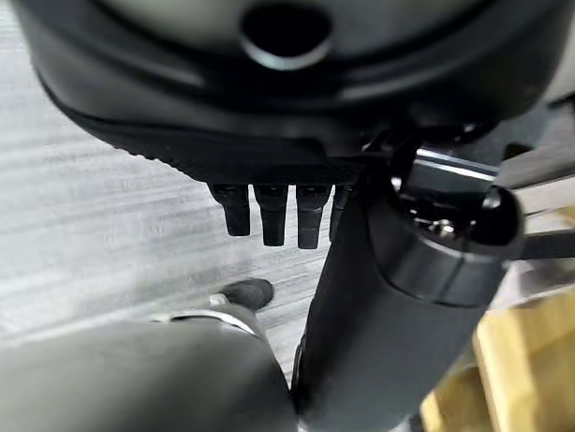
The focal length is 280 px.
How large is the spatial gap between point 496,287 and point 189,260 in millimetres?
531

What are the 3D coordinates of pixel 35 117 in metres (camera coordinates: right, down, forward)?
(-0.419, -0.163, 0.493)

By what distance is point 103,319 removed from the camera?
0.492m

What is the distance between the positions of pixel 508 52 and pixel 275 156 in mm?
43

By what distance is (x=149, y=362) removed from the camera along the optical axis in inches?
3.77

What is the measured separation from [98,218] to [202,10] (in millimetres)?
561

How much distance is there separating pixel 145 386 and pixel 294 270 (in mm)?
494

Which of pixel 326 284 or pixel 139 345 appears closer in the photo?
pixel 326 284

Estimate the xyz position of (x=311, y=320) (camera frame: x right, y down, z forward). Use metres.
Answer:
(0.007, 0.031, 0.081)

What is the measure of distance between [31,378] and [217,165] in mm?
90

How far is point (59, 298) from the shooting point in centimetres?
48.0

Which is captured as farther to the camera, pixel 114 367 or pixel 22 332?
pixel 22 332

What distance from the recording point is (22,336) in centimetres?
46.3

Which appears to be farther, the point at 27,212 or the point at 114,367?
the point at 27,212

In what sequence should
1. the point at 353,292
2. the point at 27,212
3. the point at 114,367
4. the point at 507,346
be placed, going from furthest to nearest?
1. the point at 27,212
2. the point at 507,346
3. the point at 114,367
4. the point at 353,292

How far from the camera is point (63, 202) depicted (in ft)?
1.619

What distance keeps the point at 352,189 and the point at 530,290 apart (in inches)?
16.48

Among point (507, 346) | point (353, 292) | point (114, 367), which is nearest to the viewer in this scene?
point (353, 292)

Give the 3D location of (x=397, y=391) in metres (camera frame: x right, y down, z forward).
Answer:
(0.028, 0.044, 0.068)

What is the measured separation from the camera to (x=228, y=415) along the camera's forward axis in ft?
0.267

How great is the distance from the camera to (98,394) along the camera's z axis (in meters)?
0.078

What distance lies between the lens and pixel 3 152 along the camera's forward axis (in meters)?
0.476

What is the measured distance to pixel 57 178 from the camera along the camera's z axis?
19.45 inches
